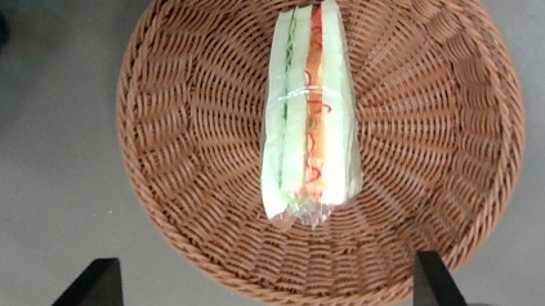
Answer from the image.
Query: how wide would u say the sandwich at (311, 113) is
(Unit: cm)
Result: 5.7 centimeters.
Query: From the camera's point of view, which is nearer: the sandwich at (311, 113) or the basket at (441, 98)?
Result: The sandwich.
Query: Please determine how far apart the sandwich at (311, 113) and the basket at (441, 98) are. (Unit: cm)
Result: 12.2 centimeters.
